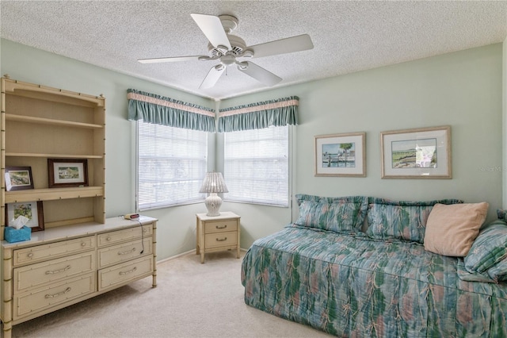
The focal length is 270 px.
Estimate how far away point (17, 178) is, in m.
2.492
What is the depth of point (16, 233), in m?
2.180
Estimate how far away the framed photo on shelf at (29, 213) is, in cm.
250.7
